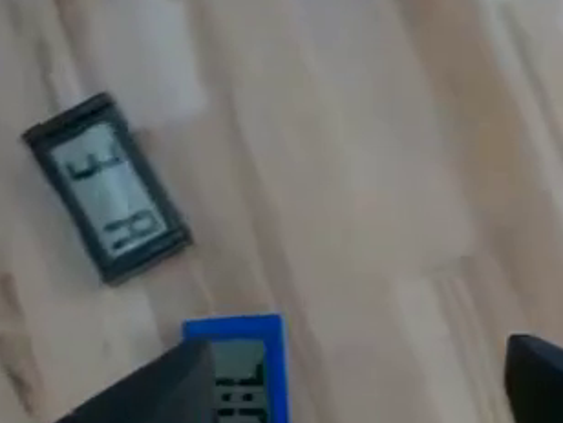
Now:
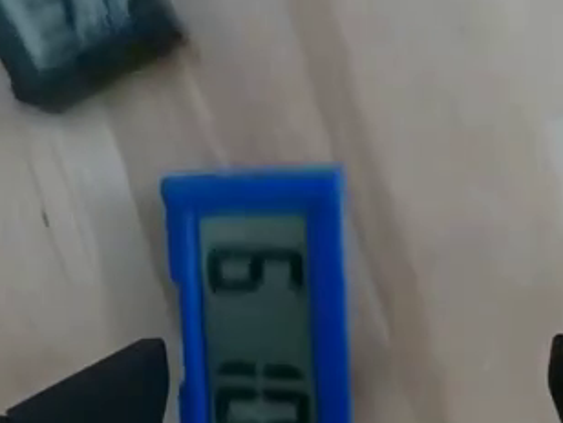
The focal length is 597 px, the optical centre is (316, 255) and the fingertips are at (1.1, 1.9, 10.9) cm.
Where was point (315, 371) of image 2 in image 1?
out of view
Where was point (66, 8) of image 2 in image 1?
[129, 229]
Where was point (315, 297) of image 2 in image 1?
[270, 388]
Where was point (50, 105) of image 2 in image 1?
[112, 282]
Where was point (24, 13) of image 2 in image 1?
[104, 230]
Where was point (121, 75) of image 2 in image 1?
[154, 264]
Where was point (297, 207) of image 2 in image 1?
[259, 337]
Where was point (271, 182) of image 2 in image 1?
[243, 322]
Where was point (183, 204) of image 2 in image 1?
[193, 335]
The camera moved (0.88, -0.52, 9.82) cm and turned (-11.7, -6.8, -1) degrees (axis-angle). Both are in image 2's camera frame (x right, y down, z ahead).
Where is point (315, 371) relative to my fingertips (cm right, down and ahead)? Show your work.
In image 1: out of view, so can't triangulate
Depth ~ 11.8 cm
Right of the camera = (x - centre x) * depth / focal length = (315 - 316) * 11.8 / 597 = 0.0 cm
Down from the camera = (y - centre y) * depth / focal length = (371 - 255) * 11.8 / 597 = 2.3 cm
Offset = (right, down, depth) - fingertips = (0.0, 2.3, 11.8) - (1.1, 1.9, 10.9) = (-1.1, 0.4, 0.9) cm
Between the fingers? maybe
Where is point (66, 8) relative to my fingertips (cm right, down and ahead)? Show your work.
In image 1: (129, 229)
Lens distortion: small
Corrected for the turn = (129, 229) rotated by (11.7, 6.8, 1) degrees = (202, 104)
Parallax in x = 202 - 66 = 136 px
Pixels from centre = 202 - 316 = -114 px
Depth = (focal length * move right - pixels from centre * move ahead) / parallax = (597 * 0.88 - (-114) * 9.82) / 136 = (525.36 - (-1119.48)) / 136 = 1644.84 / 136 = 12.1 cm
Right of the camera = (x - centre x) * depth / focal length = (66 - 316) * 12.1 / 597 = -5.1 cm
Down from the camera = (y - centre y) * depth / focal length = (8 - 255) * 12.1 / 597 = -5.0 cm
Offset = (right, down, depth) - fingertips = (-5.1, -5.0, 12.1) - (1.1, 1.9, 10.9) = (-6.2, -6.9, 1.2) cm
Between the fingers? no
